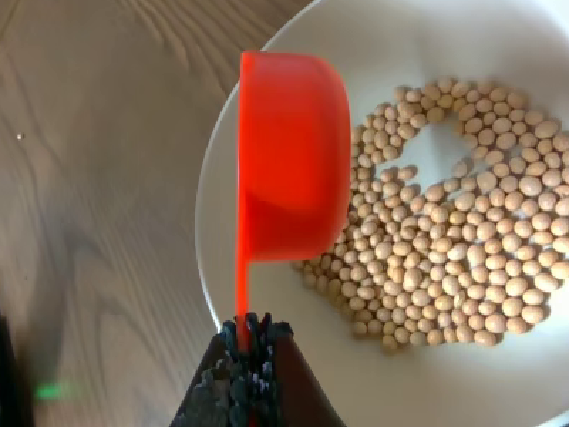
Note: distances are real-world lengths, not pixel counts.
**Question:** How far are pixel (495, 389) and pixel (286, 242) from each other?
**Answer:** Roughly 108 mm.

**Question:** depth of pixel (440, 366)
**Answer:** Roughly 194 mm.

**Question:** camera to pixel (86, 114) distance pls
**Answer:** Roughly 495 mm.

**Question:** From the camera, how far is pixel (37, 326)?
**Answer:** Roughly 472 mm.

